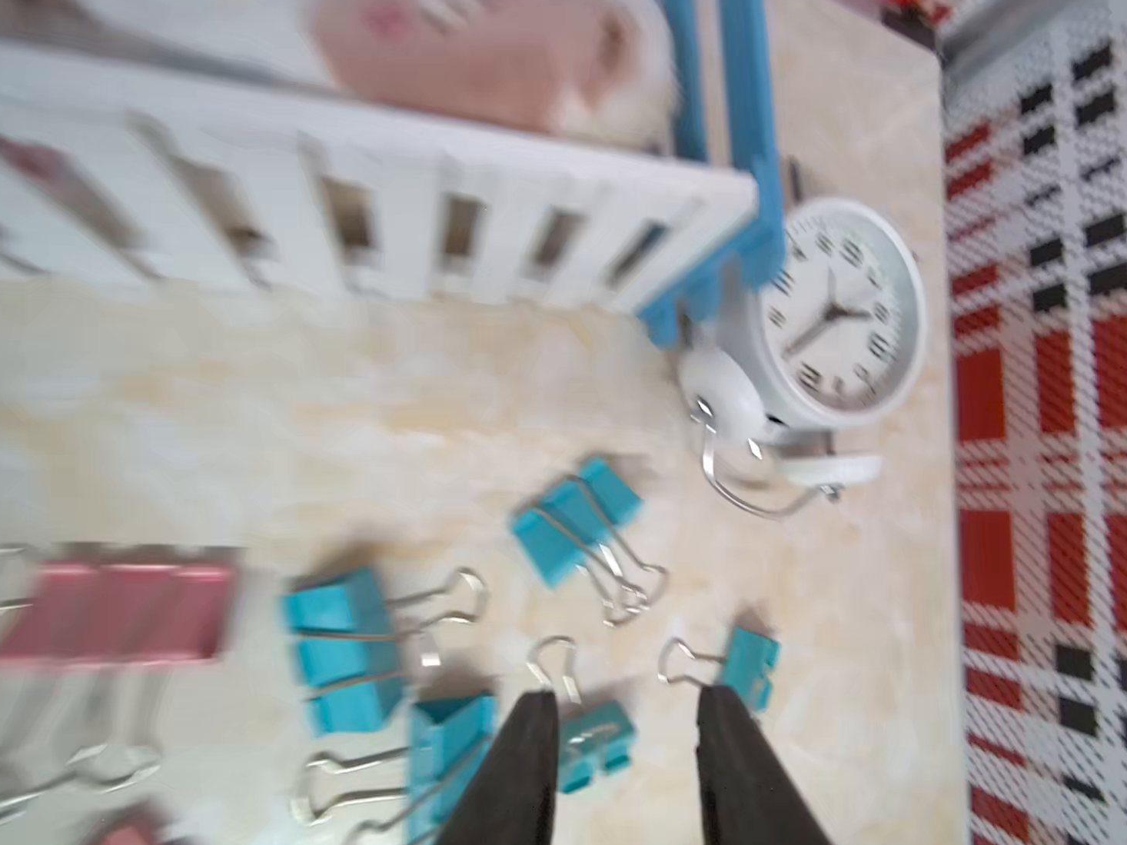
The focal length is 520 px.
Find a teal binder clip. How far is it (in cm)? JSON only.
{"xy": [747, 666], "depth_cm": 25.7}
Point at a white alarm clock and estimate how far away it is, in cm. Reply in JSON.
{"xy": [809, 361], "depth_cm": 24.7}
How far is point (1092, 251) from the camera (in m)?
0.343
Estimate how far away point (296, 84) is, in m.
0.134
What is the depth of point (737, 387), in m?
0.219
